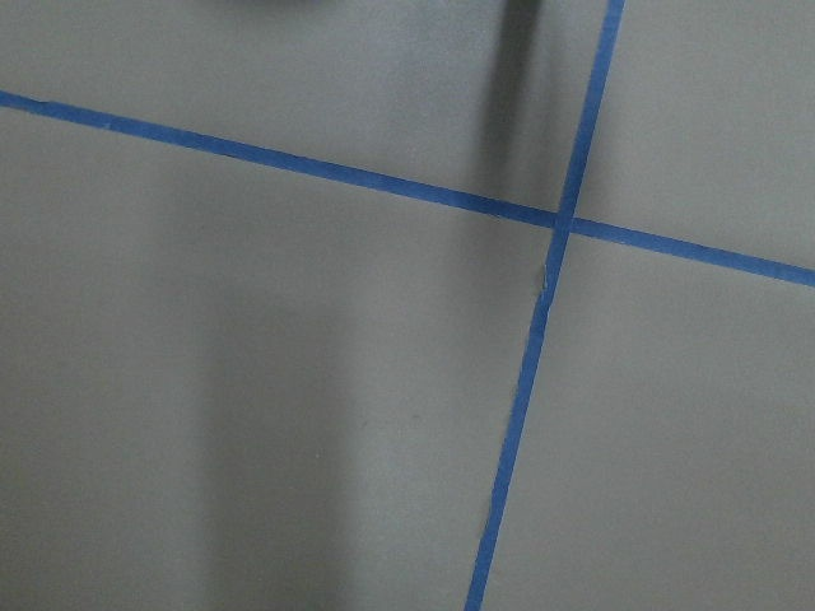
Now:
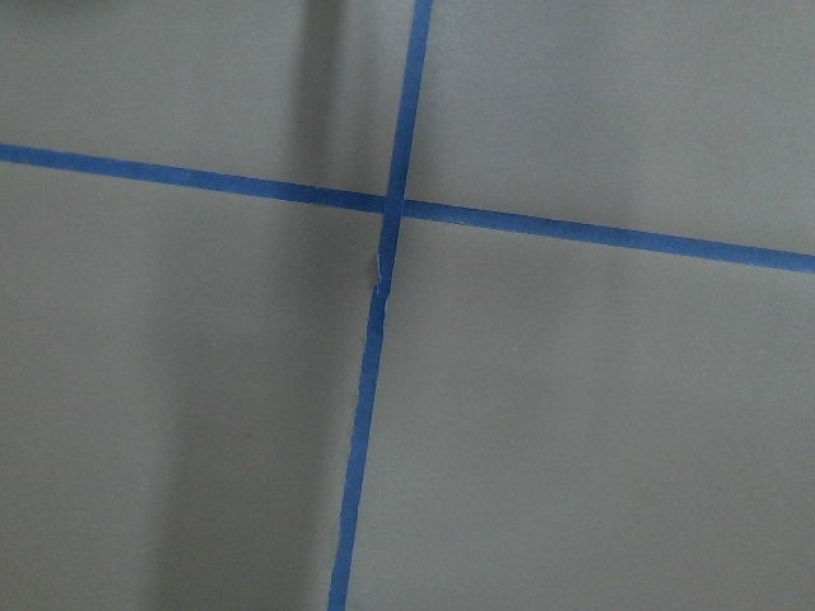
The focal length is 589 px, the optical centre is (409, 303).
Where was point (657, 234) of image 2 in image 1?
[800, 267]
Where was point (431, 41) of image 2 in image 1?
[612, 73]
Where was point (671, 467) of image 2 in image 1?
[789, 475]
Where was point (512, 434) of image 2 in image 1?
[650, 435]
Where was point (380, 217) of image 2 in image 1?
[550, 231]
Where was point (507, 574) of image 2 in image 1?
[633, 557]
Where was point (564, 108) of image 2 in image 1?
[728, 145]
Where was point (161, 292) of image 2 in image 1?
[346, 283]
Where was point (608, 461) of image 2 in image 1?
[733, 465]
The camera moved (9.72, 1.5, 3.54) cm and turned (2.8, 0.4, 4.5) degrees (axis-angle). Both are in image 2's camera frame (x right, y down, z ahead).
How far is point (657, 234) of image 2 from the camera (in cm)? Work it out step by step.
In image 1: (800, 267)
Lens distortion: small
With the camera's turn undone = (800, 267) rotated by (-2.8, -0.4, -4.5) degrees = (790, 266)
Parallax in x = 790 - 657 = 133 px
Pixels from centre = 790 - 409 = 381 px
Depth = (focal length * move right - pixels from centre * move ahead) / parallax = (589 * 9.72 - 381 * 3.54) / 133 = (5725.08 - 1348.74) / 133 = 4376.34 / 133 = 32.9 cm
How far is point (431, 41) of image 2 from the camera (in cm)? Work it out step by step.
In image 1: (612, 73)
Lens distortion: small
With the camera's turn undone = (612, 73) rotated by (-2.8, -0.4, -4.5) degrees = (587, 91)
Parallax in x = 587 - 431 = 156 px
Pixels from centre = 587 - 409 = 178 px
Depth = (focal length * move right - pixels from centre * move ahead) / parallax = (589 * 9.72 - 178 * 3.54) / 156 = (5725.08 - 630.12) / 156 = 5094.96 / 156 = 32.7 cm
